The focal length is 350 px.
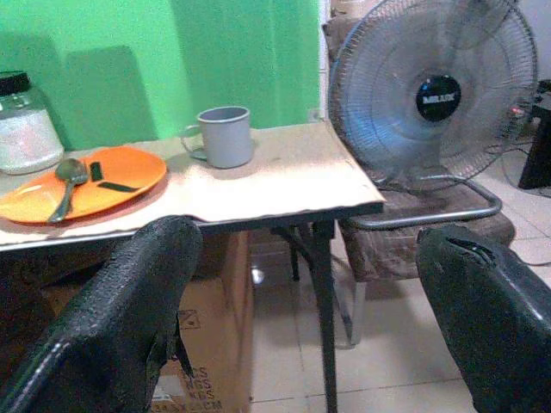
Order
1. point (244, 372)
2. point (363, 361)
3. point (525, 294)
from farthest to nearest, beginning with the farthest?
point (363, 361)
point (244, 372)
point (525, 294)

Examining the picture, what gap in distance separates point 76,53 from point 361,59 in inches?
21.60

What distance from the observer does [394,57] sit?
0.719 m

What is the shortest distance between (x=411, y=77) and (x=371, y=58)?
92 mm

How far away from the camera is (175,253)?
3.28 inches

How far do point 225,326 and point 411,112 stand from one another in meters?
0.580

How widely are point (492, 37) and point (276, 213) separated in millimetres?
623

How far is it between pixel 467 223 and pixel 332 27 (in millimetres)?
651

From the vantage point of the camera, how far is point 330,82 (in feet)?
2.637

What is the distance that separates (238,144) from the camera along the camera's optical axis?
1.796ft

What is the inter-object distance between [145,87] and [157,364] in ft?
2.242

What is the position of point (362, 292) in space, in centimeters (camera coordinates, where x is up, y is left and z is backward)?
(-23.0, -22.2, -92.5)

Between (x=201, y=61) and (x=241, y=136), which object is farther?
(x=201, y=61)

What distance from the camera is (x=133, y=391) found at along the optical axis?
0.065 m

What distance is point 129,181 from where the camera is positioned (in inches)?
21.25

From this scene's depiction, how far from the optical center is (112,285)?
0.065 metres

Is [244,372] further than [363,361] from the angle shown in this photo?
No

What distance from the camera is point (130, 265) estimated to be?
6.9cm

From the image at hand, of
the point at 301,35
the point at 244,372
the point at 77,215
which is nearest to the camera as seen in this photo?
the point at 77,215

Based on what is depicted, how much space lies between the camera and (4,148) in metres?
0.582

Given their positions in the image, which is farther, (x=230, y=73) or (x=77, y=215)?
(x=230, y=73)

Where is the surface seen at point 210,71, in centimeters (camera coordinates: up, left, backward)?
(25.3, 12.9, -66.3)

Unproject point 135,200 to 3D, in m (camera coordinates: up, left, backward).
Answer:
(0.007, 0.201, -0.493)
